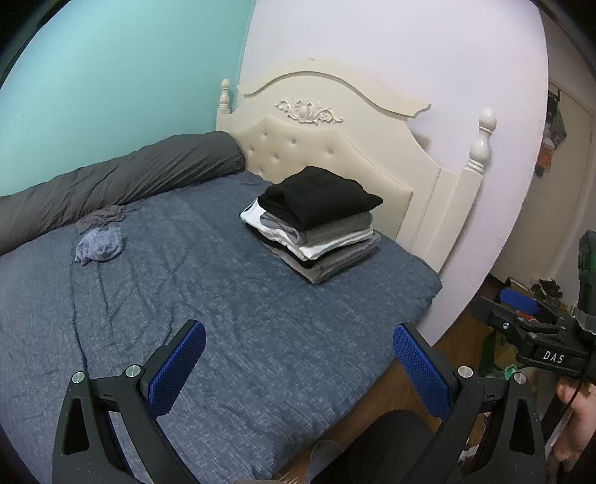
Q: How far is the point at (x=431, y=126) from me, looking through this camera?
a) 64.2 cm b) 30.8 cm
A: a)
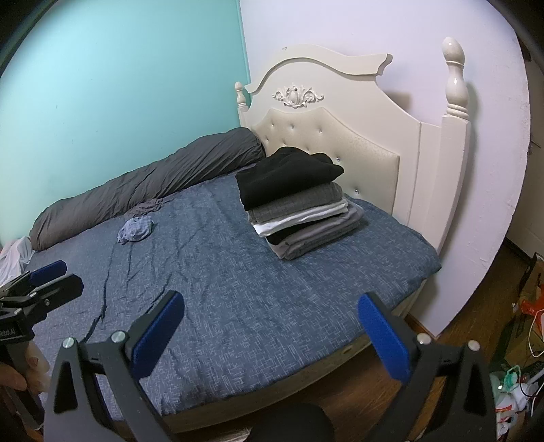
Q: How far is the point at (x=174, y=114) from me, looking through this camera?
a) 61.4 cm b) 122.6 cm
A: b)
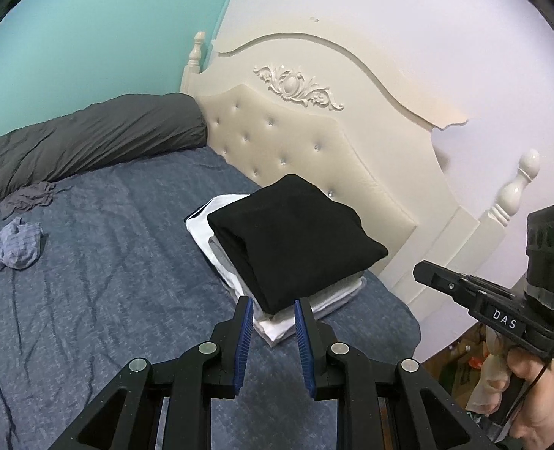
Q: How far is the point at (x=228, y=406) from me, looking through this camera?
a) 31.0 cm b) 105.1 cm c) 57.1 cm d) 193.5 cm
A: a)
